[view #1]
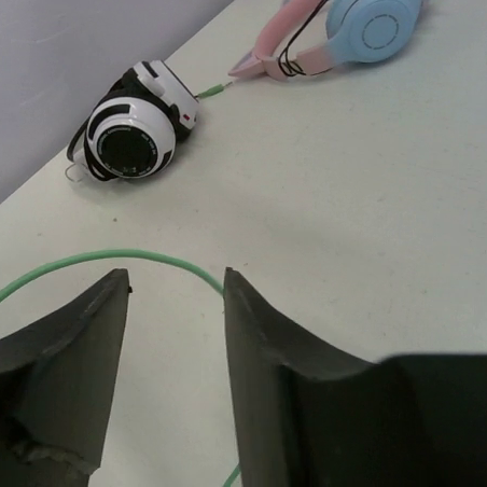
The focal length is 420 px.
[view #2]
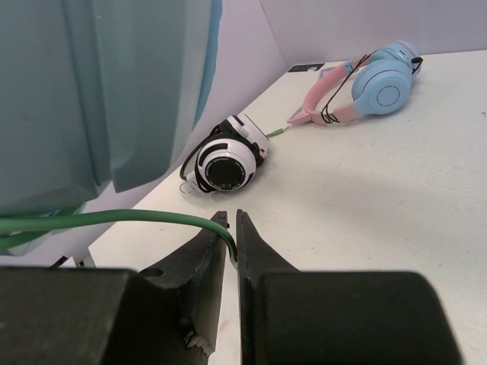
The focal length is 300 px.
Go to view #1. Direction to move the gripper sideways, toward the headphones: left.
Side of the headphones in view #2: right.
